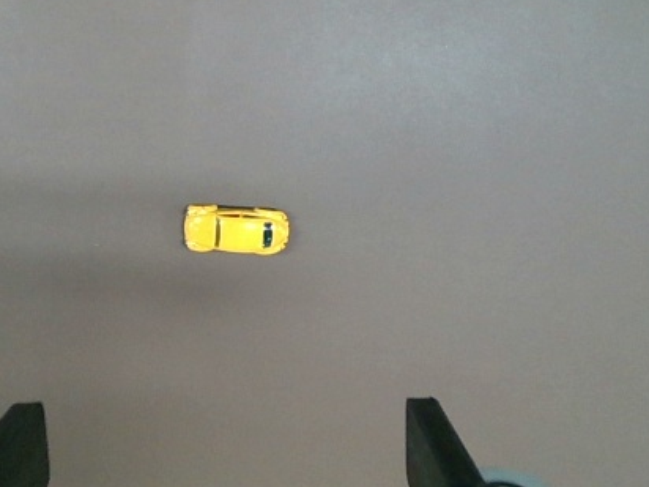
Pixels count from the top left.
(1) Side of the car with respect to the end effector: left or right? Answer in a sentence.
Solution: It's left for the car.
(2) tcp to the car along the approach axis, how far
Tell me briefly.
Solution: Approximately 43.2 cm.
